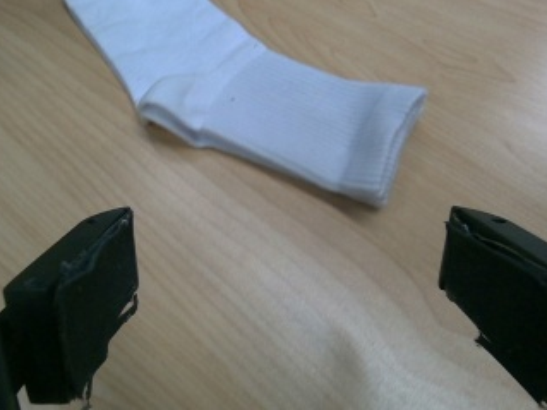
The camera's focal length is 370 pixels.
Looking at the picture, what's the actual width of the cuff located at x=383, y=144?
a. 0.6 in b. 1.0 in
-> b
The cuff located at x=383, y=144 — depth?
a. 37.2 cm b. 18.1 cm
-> b
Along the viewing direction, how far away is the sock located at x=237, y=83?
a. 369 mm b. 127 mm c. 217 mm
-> c
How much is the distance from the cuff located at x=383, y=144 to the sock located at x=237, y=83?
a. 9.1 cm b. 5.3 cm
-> a
